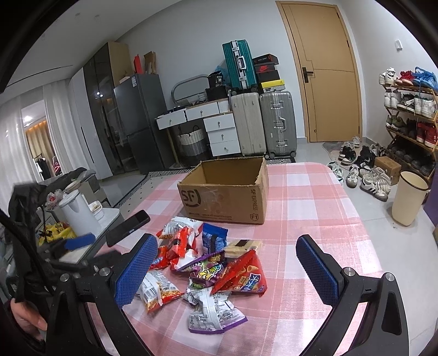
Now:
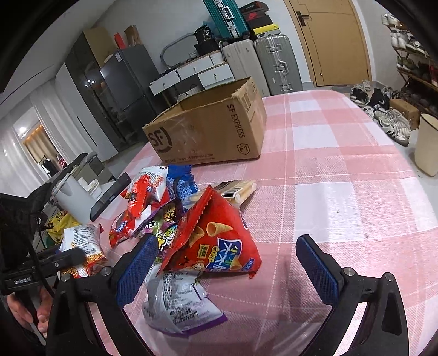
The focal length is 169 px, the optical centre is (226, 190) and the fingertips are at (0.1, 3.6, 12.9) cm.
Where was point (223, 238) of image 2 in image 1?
[253, 273]
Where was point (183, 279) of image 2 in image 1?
[220, 297]
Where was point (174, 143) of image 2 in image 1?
[203, 203]
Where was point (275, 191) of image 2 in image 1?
[274, 248]
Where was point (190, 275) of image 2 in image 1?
[224, 295]
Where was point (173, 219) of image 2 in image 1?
[217, 262]
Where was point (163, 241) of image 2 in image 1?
[210, 274]
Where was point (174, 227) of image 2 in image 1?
[218, 266]
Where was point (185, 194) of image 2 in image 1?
[220, 246]
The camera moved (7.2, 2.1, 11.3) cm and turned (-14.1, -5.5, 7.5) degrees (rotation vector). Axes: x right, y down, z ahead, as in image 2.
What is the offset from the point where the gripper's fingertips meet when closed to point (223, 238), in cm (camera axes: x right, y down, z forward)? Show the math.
Match in image 1: (253, 273)
Lens distortion: too large to triangulate
Estimated depth ≈ 11.5 cm
Right of the camera ≈ -0.3 cm
Down from the camera ≈ 3.4 cm
From the fingertips = (right, down, depth) - fingertips = (-0.3, 3.4, 11.5) - (0.1, 3.6, 12.9) = (-0.4, -0.2, -1.4) cm
Between the fingers? yes
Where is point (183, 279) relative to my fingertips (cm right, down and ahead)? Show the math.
Match in image 1: (220, 297)
Lens distortion: too large to triangulate
Estimated depth ≈ 13.9 cm
Right of the camera ≈ -4.1 cm
Down from the camera ≈ 8.4 cm
From the fingertips = (right, down, depth) - fingertips = (-4.1, 8.4, 13.9) - (0.1, 3.6, 12.9) = (-4.2, 4.8, 1.0) cm
Between the fingers? no
